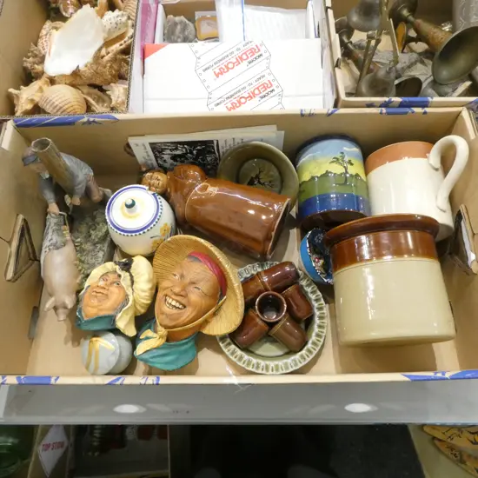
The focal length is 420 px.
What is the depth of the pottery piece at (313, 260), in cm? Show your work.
Edges: (312, 229), (324, 284)
True span ≈ 7.1 cm
Span in pixels = √((324 - 312)² + (284 - 229)²) = 56 px
Depth = focal length × true span / span in pixels = 420 × 7.1 / 56 = 53.2 cm
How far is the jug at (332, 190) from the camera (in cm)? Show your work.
Edges: (327, 137), (327, 228)
True span ≈ 12.0 cm
Span in pixels = 228 - 137 = 91 px
Depth = focal length × true span / span in pixels = 420 × 12.0 / 91 = 55.4 cm
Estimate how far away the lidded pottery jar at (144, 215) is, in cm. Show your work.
Edges: (140, 184), (140, 255)
True span ≈ 9.3 cm
Span in pixels = 255 - 184 = 71 px
Depth = focal length × true span / span in pixels = 420 × 9.3 / 71 = 55.0 cm
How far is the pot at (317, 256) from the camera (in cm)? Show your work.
Edges: (313, 229), (325, 284)
True span ≈ 7.2 cm
Span in pixels = √((325 - 313)² + (284 - 229)²) = 56 px
Depth = focal length × true span / span in pixels = 420 × 7.2 / 56 = 54.0 cm
